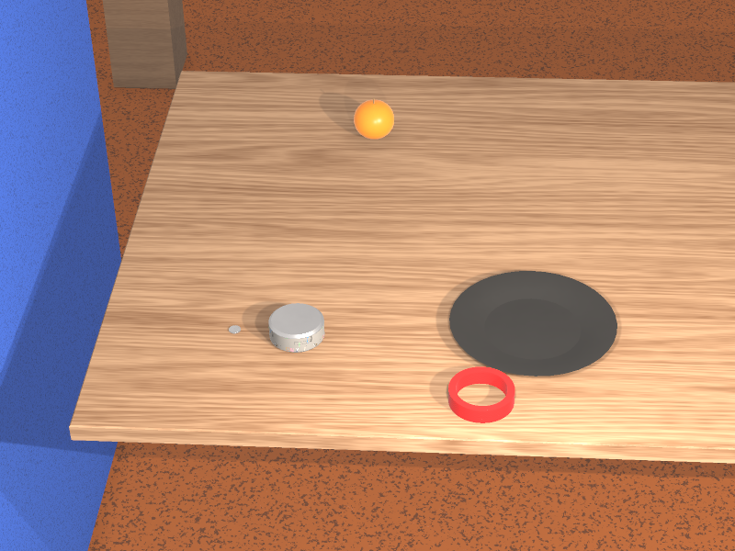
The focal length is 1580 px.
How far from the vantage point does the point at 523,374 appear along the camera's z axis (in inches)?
92.07

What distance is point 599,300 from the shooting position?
2477mm

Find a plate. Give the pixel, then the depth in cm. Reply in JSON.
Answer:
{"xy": [533, 323], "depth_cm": 245.4}

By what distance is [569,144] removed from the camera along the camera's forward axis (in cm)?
286.6

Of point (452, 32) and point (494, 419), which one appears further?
point (452, 32)

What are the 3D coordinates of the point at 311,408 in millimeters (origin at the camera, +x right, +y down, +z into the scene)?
(-81, 194, 2313)

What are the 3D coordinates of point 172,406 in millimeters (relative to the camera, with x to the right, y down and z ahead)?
(-286, 192, 2320)

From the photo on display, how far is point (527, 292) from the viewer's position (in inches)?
98.85

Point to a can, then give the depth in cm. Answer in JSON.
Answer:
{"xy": [296, 327], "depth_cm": 240.6}

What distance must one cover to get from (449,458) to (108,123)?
5.371ft

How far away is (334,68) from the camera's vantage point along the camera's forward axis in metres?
4.686

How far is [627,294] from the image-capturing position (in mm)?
2516

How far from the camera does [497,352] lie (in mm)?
2397

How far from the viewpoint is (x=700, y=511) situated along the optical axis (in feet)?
10.605

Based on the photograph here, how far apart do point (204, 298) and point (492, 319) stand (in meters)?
0.460

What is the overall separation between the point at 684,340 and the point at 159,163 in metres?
0.999

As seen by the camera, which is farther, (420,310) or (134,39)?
(134,39)

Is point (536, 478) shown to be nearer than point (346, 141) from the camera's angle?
No

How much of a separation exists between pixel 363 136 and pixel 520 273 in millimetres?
509
